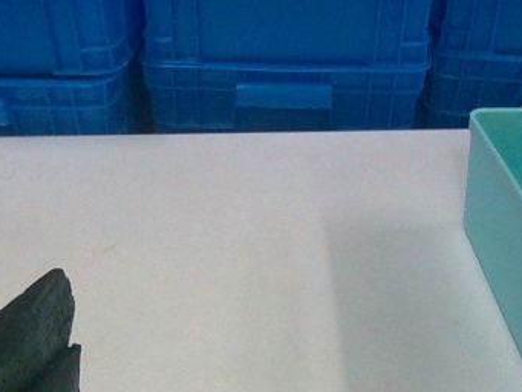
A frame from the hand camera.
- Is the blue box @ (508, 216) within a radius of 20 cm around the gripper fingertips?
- no
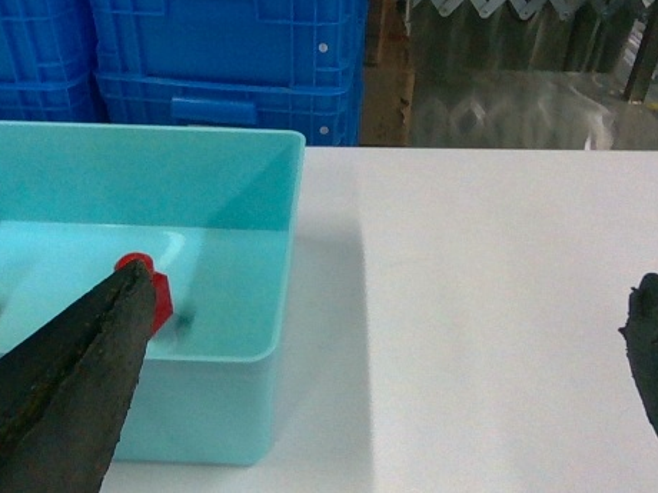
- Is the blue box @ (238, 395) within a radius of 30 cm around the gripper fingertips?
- yes
